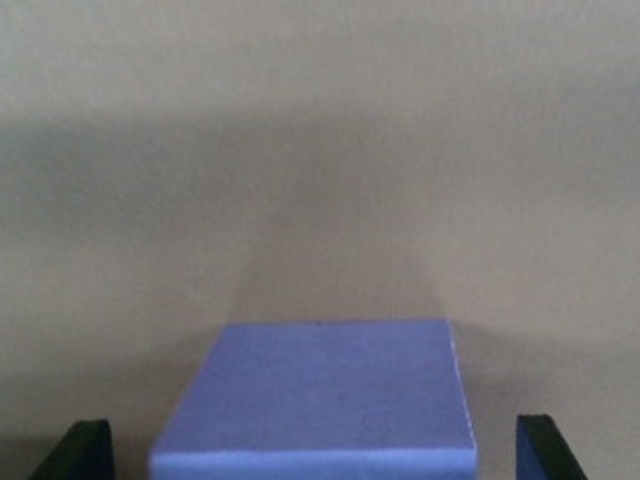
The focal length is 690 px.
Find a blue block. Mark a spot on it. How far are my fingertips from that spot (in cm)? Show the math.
Where the fingertips would meet: at (315, 429), depth ≈ 16.4 cm
Blue block: at (314, 459), depth ≈ 11.7 cm
Forward = object depth - fingertip depth = 11.7 - 16.4 = -4.7 cm
Right of the fingertips ≈ 0.3 cm
Down from the fingertips ≈ -1.2 cm
Straight-line distance = √(forward² + right² + down²) = √((-4.7)² + 0.3² + (-1.2)²) = 4.9 cm
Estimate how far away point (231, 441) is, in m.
0.122
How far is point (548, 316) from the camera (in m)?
0.179
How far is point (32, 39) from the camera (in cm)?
17.1
